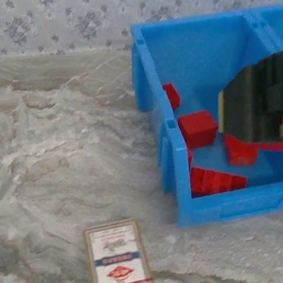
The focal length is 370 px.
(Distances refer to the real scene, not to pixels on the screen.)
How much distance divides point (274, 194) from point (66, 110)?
11.85 inches

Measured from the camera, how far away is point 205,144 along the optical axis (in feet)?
1.57

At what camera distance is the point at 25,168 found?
46.2 cm

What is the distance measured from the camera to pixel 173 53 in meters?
0.50

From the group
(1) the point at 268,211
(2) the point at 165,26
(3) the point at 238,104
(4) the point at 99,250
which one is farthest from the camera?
(2) the point at 165,26

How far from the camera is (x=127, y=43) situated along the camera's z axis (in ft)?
2.11

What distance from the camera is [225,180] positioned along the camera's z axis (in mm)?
422

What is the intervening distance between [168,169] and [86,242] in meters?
0.12

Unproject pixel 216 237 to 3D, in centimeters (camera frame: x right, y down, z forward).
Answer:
(8.1, 10.4, 40.4)

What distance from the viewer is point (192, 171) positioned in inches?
17.07

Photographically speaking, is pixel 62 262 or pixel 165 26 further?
pixel 165 26

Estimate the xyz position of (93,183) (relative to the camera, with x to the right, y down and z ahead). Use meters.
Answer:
(-0.058, 0.052, 0.448)

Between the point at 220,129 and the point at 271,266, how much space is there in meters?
0.17

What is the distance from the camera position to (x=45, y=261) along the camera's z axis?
0.38 meters

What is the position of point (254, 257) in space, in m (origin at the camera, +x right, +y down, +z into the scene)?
(0.118, 0.122, 0.389)

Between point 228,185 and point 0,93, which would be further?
point 0,93

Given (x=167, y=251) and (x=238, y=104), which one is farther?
(x=167, y=251)

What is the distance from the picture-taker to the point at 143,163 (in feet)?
1.54

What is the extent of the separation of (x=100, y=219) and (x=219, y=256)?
135mm

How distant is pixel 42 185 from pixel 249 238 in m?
0.25

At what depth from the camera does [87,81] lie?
0.57 meters

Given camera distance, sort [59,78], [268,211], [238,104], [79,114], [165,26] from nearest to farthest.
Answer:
1. [238,104]
2. [268,211]
3. [165,26]
4. [79,114]
5. [59,78]

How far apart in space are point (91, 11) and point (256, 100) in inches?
15.52
